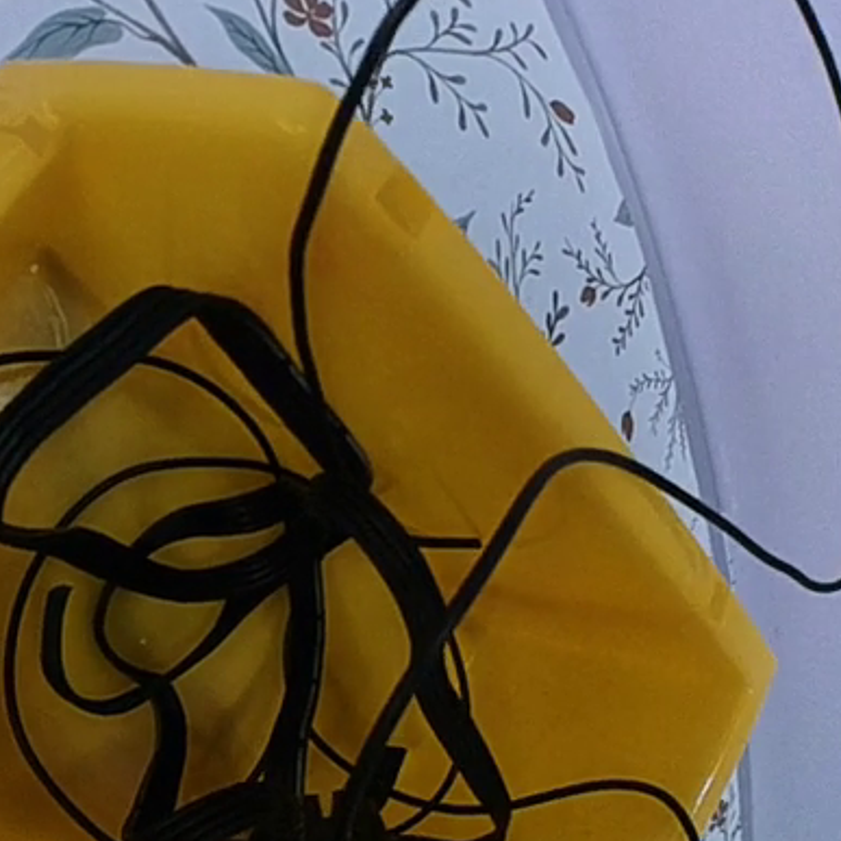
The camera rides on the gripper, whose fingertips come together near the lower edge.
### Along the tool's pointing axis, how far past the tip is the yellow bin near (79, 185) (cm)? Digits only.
4.5

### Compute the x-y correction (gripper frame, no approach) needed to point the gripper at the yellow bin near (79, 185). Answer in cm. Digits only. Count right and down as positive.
[-3.5, -7.9]

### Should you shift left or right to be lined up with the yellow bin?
left

